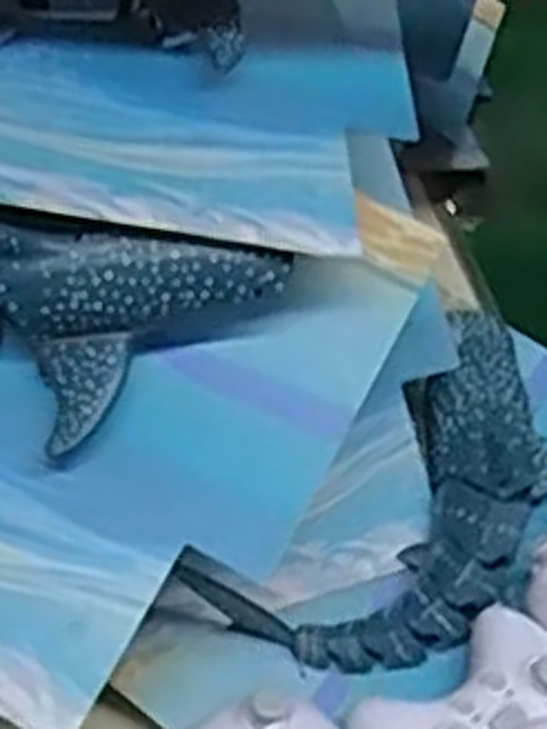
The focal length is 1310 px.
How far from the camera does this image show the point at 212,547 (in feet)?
1.76

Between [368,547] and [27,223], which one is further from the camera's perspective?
[368,547]

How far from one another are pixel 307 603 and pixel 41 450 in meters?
0.17

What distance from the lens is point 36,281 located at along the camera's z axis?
0.52 m

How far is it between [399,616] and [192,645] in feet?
0.32

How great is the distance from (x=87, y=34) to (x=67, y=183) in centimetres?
10.9

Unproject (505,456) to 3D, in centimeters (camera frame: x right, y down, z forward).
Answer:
(11.6, 4.6, 65.6)

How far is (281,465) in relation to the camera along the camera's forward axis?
0.55 meters

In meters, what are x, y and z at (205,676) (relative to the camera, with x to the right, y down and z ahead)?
(-0.031, 0.145, 0.613)

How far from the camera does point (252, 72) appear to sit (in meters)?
0.61

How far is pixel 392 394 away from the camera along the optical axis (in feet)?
2.26

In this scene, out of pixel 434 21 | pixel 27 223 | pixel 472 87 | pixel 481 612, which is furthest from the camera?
pixel 472 87

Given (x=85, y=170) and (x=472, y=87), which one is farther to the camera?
(x=472, y=87)

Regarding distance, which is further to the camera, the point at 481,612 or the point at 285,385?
the point at 481,612

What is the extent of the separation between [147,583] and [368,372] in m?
0.13

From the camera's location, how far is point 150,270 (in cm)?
53.1

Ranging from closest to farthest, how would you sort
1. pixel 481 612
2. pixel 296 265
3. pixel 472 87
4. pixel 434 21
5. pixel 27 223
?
pixel 27 223
pixel 296 265
pixel 481 612
pixel 434 21
pixel 472 87

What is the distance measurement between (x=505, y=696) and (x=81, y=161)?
0.977 feet

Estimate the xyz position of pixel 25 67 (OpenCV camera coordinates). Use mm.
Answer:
(-110, -132, 578)

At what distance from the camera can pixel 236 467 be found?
21.46 inches

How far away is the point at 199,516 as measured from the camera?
21.10 inches

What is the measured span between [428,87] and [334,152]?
231 millimetres

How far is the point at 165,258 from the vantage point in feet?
1.75
